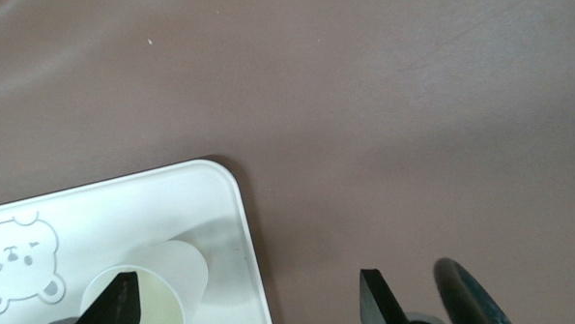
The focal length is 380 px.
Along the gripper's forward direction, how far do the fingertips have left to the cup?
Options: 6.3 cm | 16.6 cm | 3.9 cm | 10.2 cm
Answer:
10.2 cm
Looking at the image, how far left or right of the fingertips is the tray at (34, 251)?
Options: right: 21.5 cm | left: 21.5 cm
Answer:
left: 21.5 cm
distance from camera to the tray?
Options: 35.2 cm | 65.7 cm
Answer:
35.2 cm
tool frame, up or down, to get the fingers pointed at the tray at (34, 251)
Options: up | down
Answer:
down
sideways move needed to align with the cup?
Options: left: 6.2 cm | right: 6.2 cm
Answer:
left: 6.2 cm
